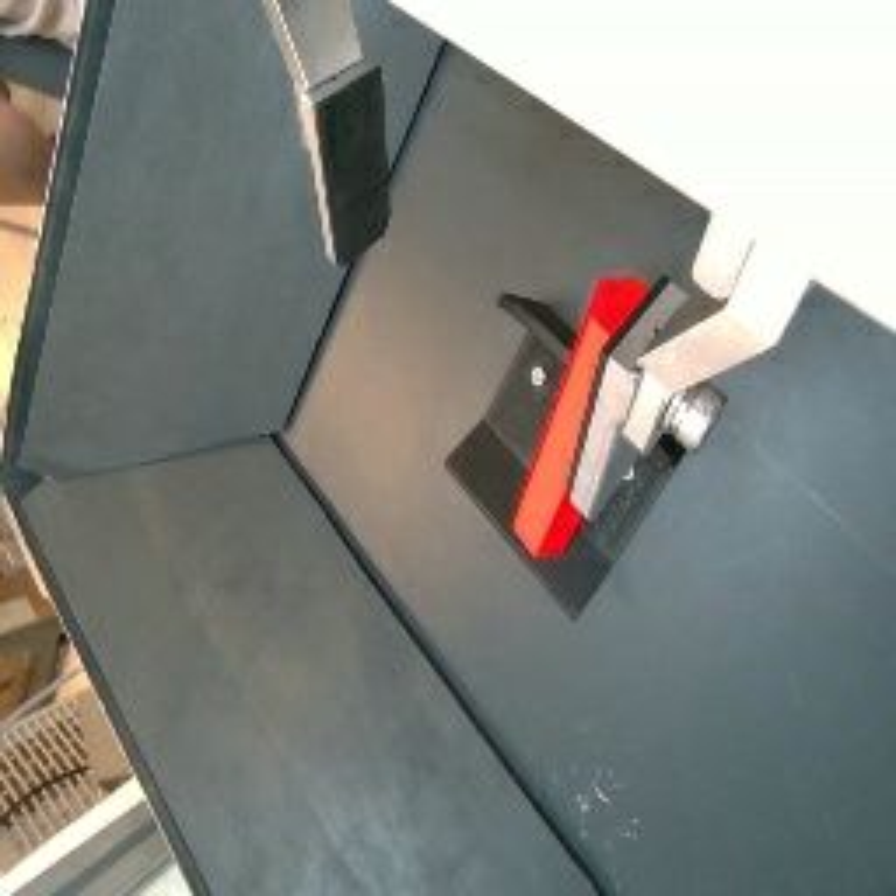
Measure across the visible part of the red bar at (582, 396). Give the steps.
Actual span ≈ 15.0 cm
Opposite edges: (536, 557), (616, 282)
Span in the image = √((616 − 536)² + (557 − 282)²) = 286 px
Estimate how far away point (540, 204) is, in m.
0.375
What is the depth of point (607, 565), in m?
0.363
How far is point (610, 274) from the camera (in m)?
0.355
